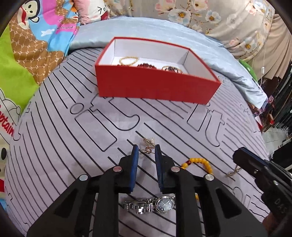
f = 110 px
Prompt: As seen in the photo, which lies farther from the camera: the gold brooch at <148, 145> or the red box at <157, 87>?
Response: The more distant is the red box.

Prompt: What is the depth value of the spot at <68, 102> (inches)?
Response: I'd say 6.6 inches.

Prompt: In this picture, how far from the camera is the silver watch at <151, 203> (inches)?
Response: 4.1 inches, roughly.

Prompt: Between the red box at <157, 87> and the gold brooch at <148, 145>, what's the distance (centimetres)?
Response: About 9.4 centimetres apart.

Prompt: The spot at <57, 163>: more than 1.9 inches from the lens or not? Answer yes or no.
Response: yes

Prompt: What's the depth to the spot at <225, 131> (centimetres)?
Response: Depth: 19.4 centimetres.

